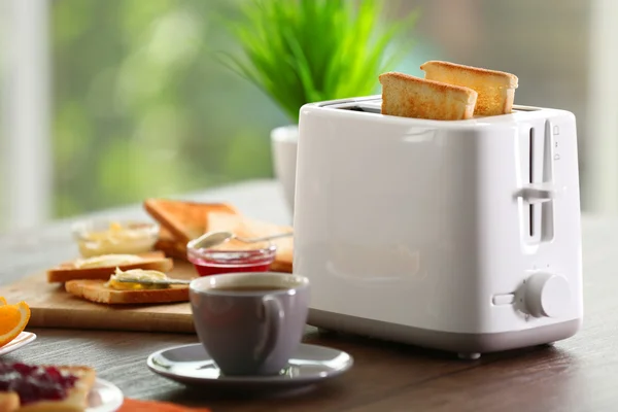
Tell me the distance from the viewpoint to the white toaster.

Roughly 1.22 metres from the viewpoint.

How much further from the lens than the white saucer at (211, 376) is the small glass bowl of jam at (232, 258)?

About 0.28 metres.

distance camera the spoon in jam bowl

Roughly 1.51 metres.

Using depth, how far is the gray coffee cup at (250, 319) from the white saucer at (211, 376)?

Roughly 0.06 metres.

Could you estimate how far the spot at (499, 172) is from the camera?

The depth is 1.21 metres.

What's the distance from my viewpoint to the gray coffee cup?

The depth is 1.13 metres.

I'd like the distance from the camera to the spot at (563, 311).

Depth: 1.26 metres.

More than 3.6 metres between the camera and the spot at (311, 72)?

no

